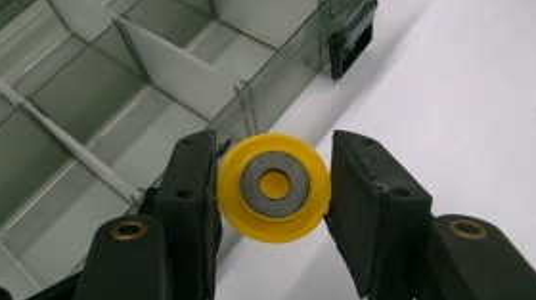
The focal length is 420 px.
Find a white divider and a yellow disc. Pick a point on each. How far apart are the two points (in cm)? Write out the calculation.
White divider: pixel (186, 77), depth ≈ 16.0 cm
Yellow disc: pixel (284, 228), depth ≈ 9.1 cm
Gap in the image plane ≈ 5.7 cm
Depth gap = 16.0 - 9.1 = 6.9 cm
Total distance = √(gap in the image plane² + depth gap²) = √(5.7² + 6.9²) = 8.9 cm
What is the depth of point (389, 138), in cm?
16.7
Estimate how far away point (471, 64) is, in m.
0.178
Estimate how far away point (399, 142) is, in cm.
16.6
